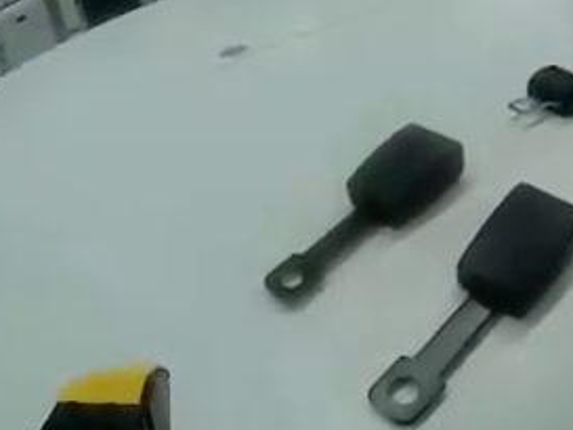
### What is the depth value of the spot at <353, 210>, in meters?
around 0.283 m

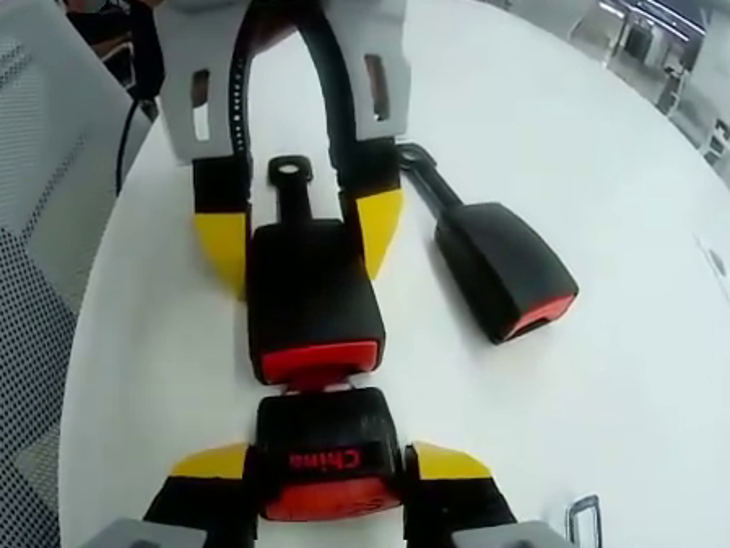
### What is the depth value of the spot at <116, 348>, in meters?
around 0.135 m

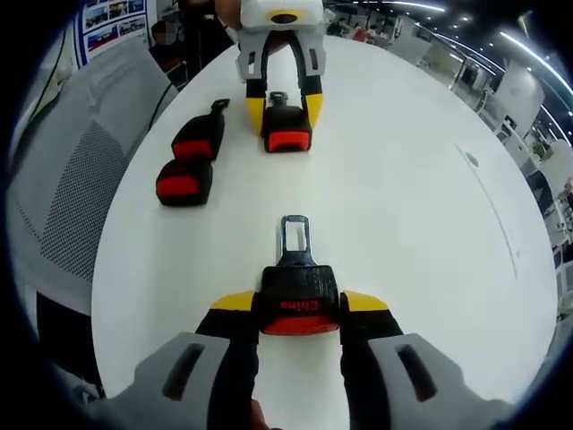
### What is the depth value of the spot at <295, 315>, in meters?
around 0.100 m

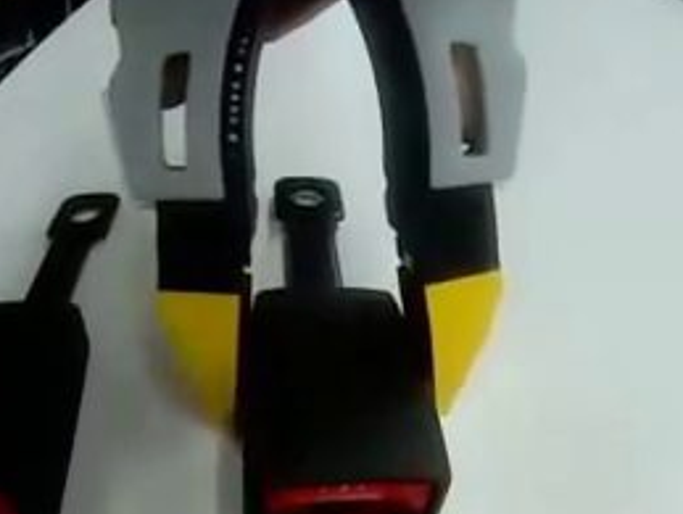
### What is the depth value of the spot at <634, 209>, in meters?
around 0.295 m

